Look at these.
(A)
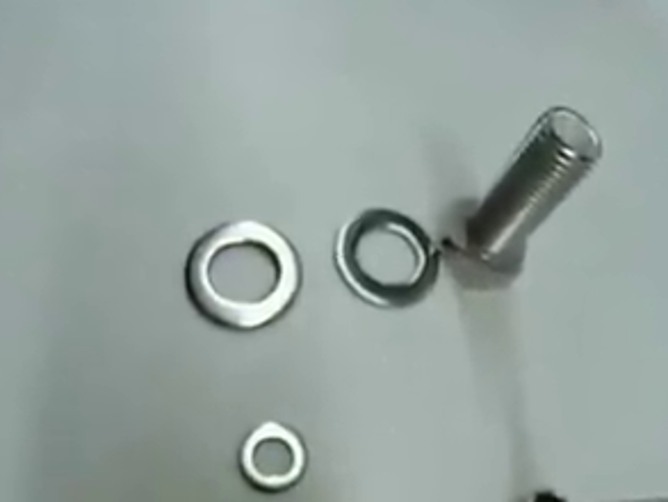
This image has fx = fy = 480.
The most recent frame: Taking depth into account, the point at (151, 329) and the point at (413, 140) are 123 mm apart.
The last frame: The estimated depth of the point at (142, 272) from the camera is 142 mm.
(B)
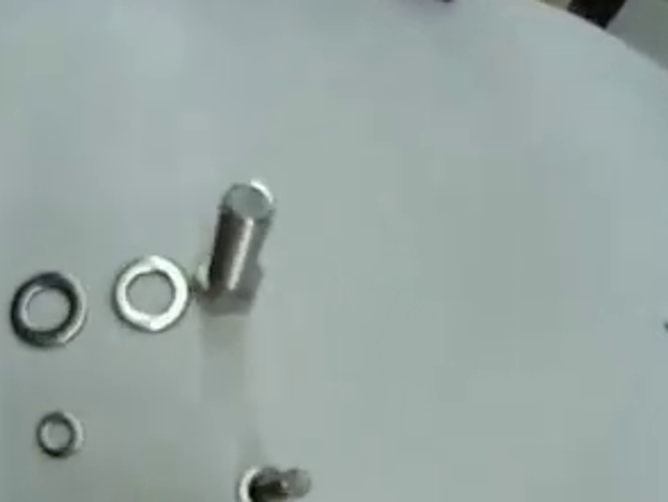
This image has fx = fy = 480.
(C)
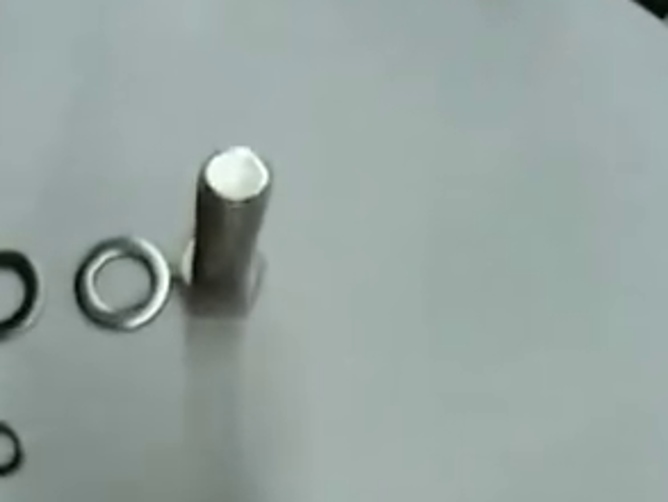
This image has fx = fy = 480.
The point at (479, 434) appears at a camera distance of 177 mm.
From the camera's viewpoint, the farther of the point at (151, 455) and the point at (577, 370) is the point at (577, 370).
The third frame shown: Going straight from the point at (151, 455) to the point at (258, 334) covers 57 mm.
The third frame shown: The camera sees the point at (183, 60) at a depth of 219 mm.
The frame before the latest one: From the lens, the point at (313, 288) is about 233 mm away.
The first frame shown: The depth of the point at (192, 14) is 213 mm.
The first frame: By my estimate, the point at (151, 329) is 134 mm from the camera.
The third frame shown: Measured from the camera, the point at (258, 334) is 168 mm away.
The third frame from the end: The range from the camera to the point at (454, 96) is 209 mm.
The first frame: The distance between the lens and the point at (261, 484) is 118 mm.
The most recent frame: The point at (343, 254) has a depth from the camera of 193 mm.
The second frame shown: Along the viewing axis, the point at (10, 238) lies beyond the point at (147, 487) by 34 mm.
